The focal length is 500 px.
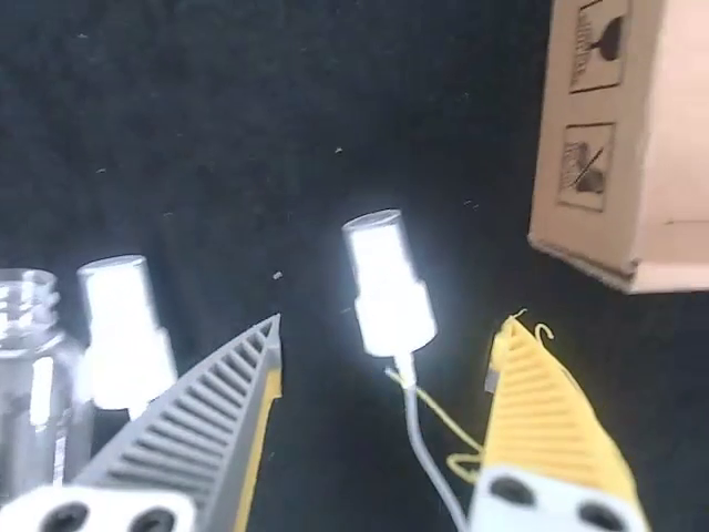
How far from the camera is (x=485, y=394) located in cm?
18.3

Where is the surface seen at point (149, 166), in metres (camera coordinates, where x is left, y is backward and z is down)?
(0.060, -0.156, -0.029)

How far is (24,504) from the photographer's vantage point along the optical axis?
0.069 metres

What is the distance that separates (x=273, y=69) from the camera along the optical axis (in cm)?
15.3

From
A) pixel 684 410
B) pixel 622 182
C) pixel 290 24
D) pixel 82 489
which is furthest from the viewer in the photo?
pixel 684 410

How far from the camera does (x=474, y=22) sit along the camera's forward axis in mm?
155

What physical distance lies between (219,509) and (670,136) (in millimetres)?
176

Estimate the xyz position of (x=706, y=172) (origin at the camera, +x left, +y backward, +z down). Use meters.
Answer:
(-0.123, -0.170, -0.030)

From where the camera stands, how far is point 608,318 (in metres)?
0.181

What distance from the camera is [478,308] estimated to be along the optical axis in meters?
0.176

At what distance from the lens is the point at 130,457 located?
8.4 cm

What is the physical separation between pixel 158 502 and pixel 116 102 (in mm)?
122

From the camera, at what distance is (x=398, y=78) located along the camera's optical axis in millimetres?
157

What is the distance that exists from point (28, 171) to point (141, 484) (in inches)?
4.58

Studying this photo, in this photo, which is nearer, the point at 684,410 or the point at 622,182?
the point at 622,182

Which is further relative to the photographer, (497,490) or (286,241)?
(286,241)

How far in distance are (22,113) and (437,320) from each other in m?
0.146

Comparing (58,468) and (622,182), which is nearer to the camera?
(622,182)

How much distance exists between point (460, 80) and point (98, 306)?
131 mm

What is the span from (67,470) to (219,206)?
0.097m

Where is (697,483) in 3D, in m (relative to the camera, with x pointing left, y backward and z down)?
(-0.144, -0.203, 0.091)

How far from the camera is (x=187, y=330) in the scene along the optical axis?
0.554 feet

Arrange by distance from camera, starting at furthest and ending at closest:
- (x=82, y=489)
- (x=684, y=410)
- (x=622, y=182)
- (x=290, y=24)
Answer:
(x=684, y=410), (x=290, y=24), (x=622, y=182), (x=82, y=489)
